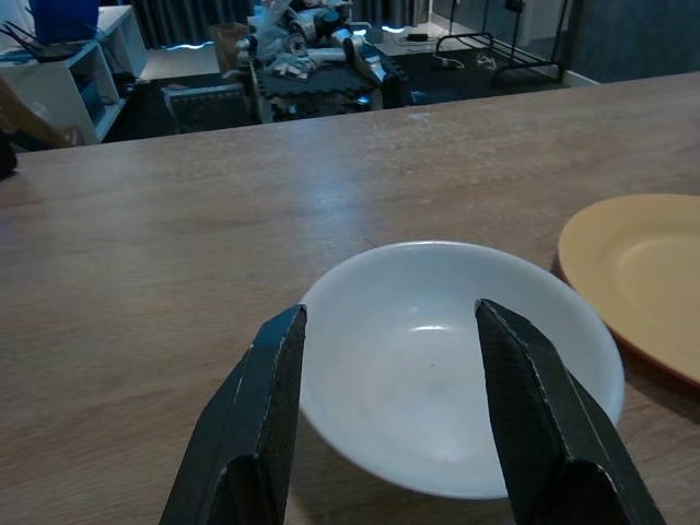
[request] So is the spot at (100, 251) further from the camera than 30 inches, would you say? (Y/N)
[reply] N
[request] At what distance from the camera does the spot at (392, 121) appear? Roughly is fine.
[reply] 22 inches
[request] For my depth test, please say which of the spot at (563, 195) and the spot at (65, 374) is the farther object.
[reply] the spot at (563, 195)
[request] Depth reading at the spot at (452, 439)? Roughly is fine.
[reply] 8 inches
[request] How far does the camera sit from the spot at (97, 456)? Roughly is fine.
[reply] 8 inches
